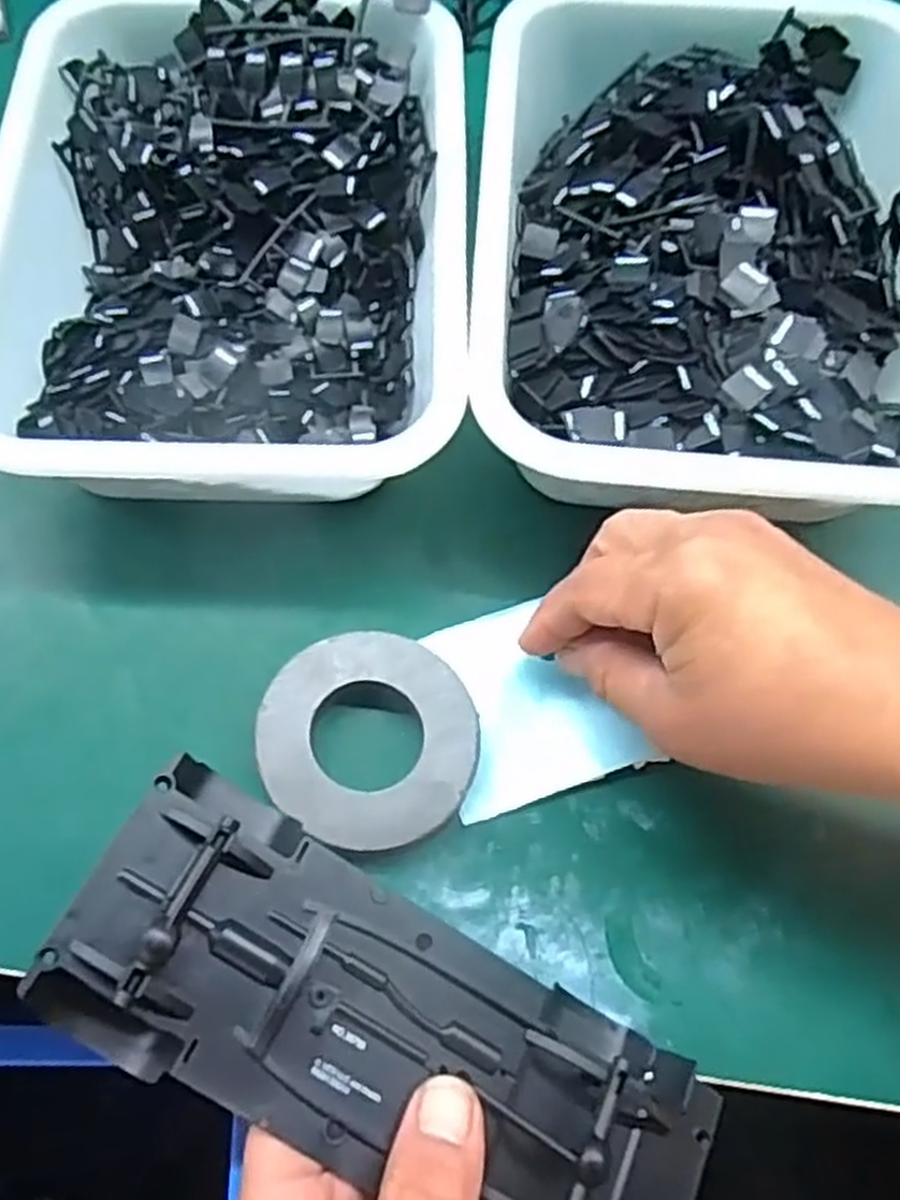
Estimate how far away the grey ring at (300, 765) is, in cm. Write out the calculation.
Edges: (253, 742), (478, 742)
Real size ≈ 8.0 cm
Apparent size = 478 − 253 = 225 px
Focal length ≈ 850 px
Distance from the camera = focal length × real size / apparent size = 850 × 8.0 / 225 = 30.2 cm
